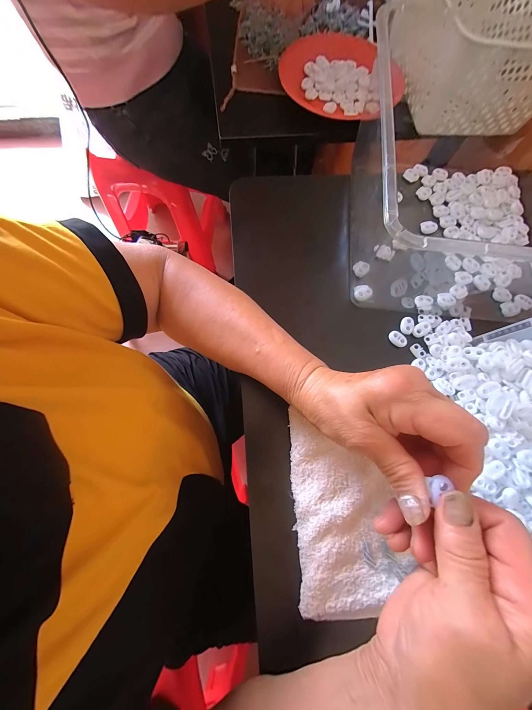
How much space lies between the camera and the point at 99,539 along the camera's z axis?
171 millimetres

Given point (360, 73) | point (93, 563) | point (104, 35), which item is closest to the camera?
point (93, 563)

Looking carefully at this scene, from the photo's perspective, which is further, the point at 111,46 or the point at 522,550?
the point at 111,46

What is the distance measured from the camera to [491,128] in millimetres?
409

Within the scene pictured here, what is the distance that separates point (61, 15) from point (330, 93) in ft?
1.652

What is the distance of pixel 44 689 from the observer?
13.3cm

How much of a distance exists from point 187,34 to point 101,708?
1.248 m

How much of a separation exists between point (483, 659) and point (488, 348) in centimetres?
27.2

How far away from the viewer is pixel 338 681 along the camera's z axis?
17.1 centimetres

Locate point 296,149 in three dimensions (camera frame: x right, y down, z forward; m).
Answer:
(0.061, -0.412, 0.515)

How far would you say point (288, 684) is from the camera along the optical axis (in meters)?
0.192

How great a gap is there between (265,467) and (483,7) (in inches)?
35.63

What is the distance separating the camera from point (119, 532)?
0.183 metres

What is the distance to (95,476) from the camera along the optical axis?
18.0 cm

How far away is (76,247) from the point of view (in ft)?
0.654

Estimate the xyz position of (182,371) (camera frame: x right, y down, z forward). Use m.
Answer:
(-0.153, 0.031, 0.471)

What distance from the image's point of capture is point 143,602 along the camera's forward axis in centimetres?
28.5

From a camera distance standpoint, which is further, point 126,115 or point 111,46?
point 126,115

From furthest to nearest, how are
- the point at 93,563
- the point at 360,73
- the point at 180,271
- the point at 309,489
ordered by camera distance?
1. the point at 360,73
2. the point at 180,271
3. the point at 309,489
4. the point at 93,563

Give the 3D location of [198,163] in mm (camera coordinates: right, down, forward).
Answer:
(-183, -521, 700)

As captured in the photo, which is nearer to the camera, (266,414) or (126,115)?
(266,414)

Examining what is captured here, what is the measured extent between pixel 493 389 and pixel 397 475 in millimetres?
194

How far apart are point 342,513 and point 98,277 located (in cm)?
29.5
